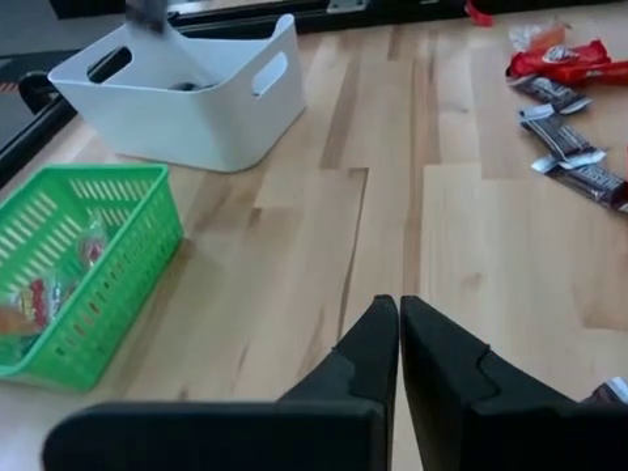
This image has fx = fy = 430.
Of the two, the spot at 104,33 and the spot at 537,264, the farther is the spot at 104,33.
Of the spot at 454,79 and the spot at 559,191, the more remote from the camera is the spot at 454,79.
Relative to the spot at 296,330, the spot at 208,226 is further back by 3.2 in.
The distance from the camera to the spot at 161,250 is 12.0 in.
